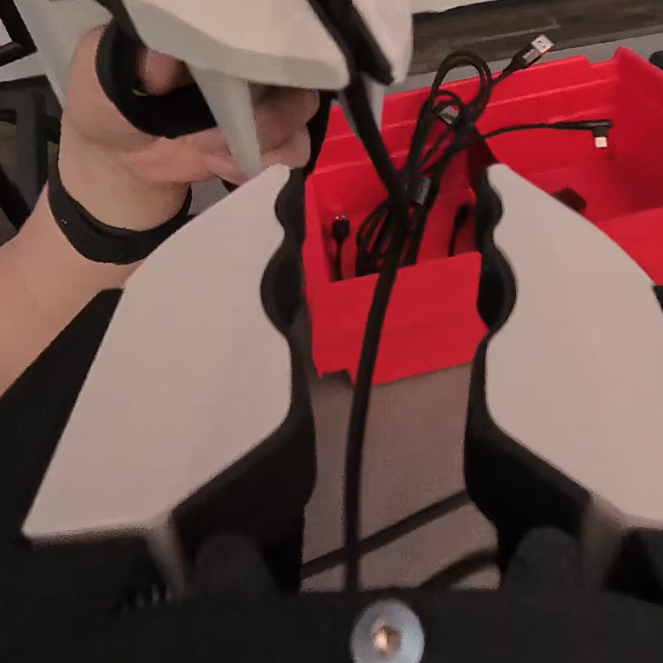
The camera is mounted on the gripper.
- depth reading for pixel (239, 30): 11.1 cm
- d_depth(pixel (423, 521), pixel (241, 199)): 23.4 cm
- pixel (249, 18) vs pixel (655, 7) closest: Pixel (249, 18)
